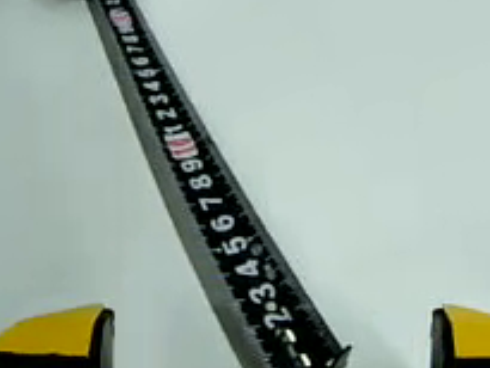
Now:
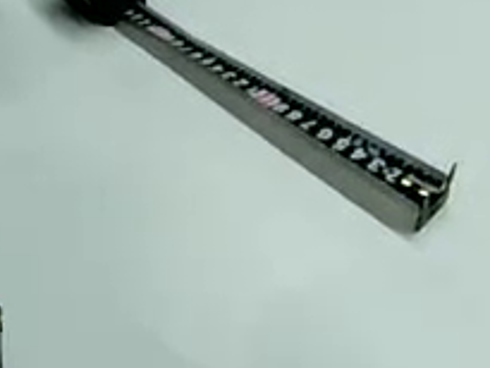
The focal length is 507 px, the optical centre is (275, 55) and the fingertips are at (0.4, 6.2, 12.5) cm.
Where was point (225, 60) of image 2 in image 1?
[167, 77]
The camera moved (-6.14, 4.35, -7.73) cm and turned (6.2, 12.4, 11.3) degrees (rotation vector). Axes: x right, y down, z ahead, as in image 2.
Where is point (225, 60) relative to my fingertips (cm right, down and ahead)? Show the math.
In image 1: (167, 77)
Lens distortion: small
With the camera's turn undone = (167, 77) rotated by (-6.2, -12.4, -11.3) degrees = (56, 170)
Disparity in x = 56 - 225 = -169 px
Pixels from centre = 56 - 275 = -219 px
Depth = (focal length · move right - pixels from centre · move ahead) / disparity = (507 · (-6.14) - (-219) · (-7.73)) / (-169) = (-3112.98 - 1692.87) / (-169) = -4805.85 / (-169) = 28.4 cm
Right of the camera = (x - centre x) · depth / focal length = (225 - 275) · 28.4 / 507 = -2.8 cm
Down from the camera = (y - centre y) · depth / focal length = (60 - 55) · 28.4 / 507 = 0.3 cm
Offset = (right, down, depth) - fingertips = (-2.8, 0.3, 28.4) - (0.4, 6.2, 12.5) = (-3.2, -5.9, 15.9) cm
Would closing now pinch that exact spot? no
